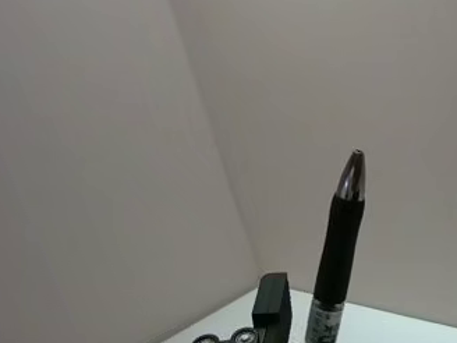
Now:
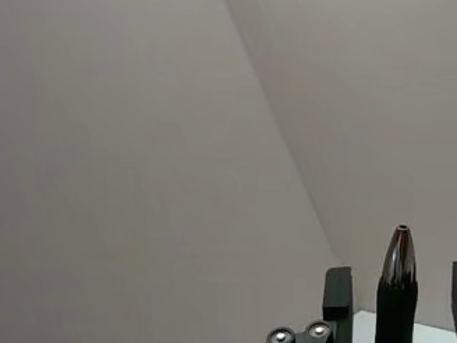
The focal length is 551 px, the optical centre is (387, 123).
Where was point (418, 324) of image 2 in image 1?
hidden
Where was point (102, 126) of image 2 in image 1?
[11, 72]
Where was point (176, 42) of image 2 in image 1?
out of view
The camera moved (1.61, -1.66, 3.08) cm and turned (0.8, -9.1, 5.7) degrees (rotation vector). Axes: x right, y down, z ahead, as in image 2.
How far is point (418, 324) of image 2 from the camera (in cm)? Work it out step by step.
Same point in image 1: hidden, so can't triangulate
Estimated depth ≈ 82.1 cm
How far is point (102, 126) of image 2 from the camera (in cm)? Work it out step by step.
Same point in image 1: (11, 72)
Lens distortion: too large to triangulate
Estimated depth ≈ 76.6 cm
